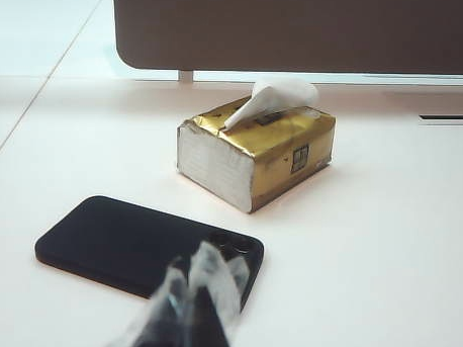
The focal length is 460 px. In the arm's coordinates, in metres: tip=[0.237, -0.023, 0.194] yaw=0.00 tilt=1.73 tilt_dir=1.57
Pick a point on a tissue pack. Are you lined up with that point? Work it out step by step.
Tissue pack: at (248, 164)
Going straight down, the gripper lands: below the image
Gap right in the image ~ 0.025 m
Gap up in the image ~ 0.278 m
Image right, in the arm's axes = (cos(yaw), sin(yaw)) = (cos(0.00), sin(0.00)) = (1.000, 0.000)
Image up, in the arm's axes = (-sin(yaw), cos(yaw)) = (0.000, 1.000)
Move = gap right * image right + gap up * image up = 0.025 * (1.000, 0.000) + 0.278 * (0.000, 1.000) = (0.025, 0.278) m
Target = tip + move = (0.237, -0.023) + (0.025, 0.278) = (0.262, 0.255) m
Distance to move = sqrt(0.025**2 + 0.278**2) = 0.279 m
Lined up (within 0.02 m)? 0.279 >= 0.02, so no
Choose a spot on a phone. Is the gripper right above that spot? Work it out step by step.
Phone: at (119, 245)
Going straight down, the gripper lands: below the image
Gap right in the image ~ -0.073 m
Gap up in the image ~ 0.218 m
Image right, in the arm's axes = (cos(yaw), sin(yaw)) = (cos(0.00), sin(0.00)) = (1.000, 0.000)
Image up, in the arm's axes = (-sin(yaw), cos(yaw)) = (0.000, 1.000)
Move = gap right * image right + gap up * image up = -0.073 * (1.000, 0.000) + 0.218 * (0.000, 1.000) = (-0.073, 0.218) m
Target = tip + move = (0.237, -0.023) + (-0.073, 0.218) = (0.164, 0.195) m
Distance to move = sqrt((-0.073)**2 + 0.218**2) = 0.230 m
Lined up (within 0.02 m)? 0.230 >= 0.02, so no
